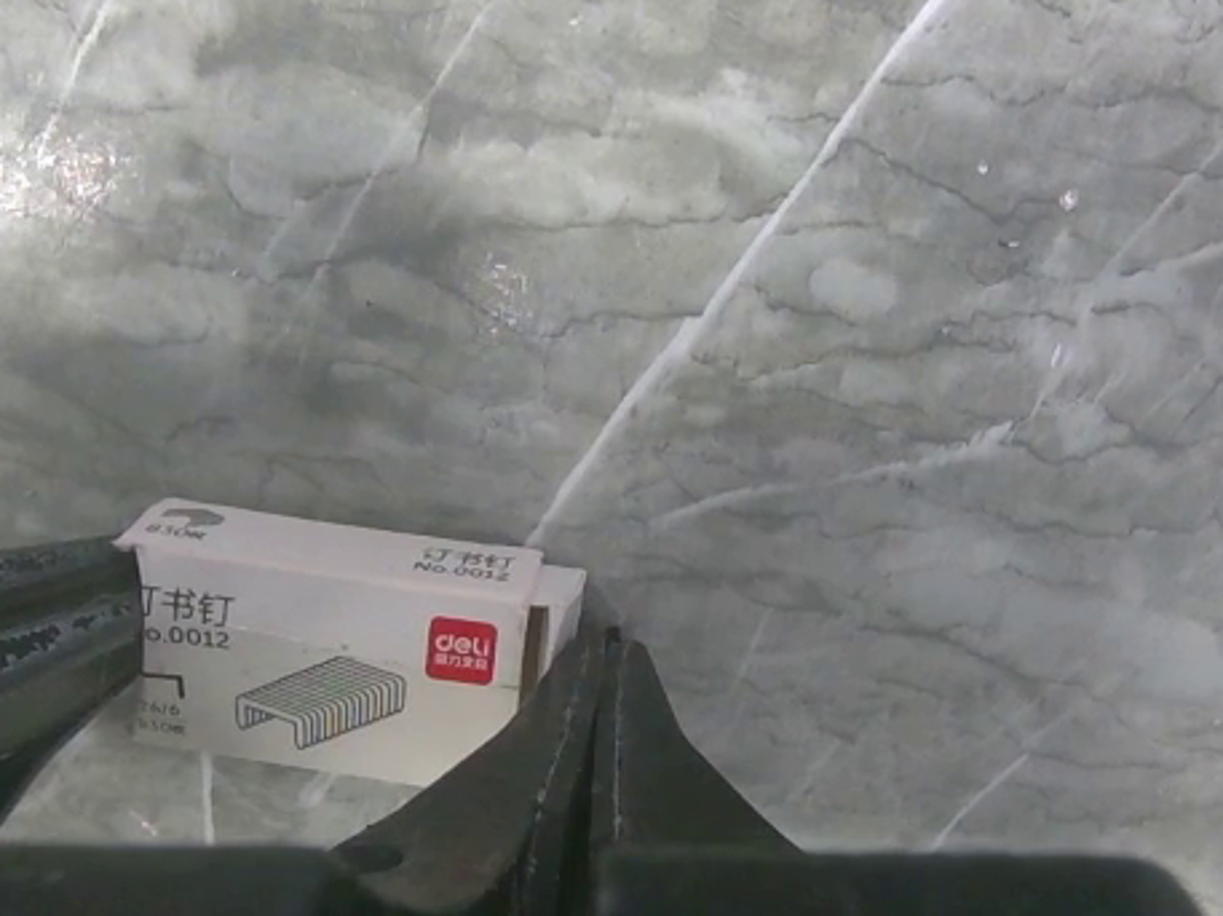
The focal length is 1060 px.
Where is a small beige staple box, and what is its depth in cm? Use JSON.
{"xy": [311, 644], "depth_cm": 13.8}
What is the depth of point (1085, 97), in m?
0.11
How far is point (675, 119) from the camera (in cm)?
11.9
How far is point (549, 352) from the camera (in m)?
0.13
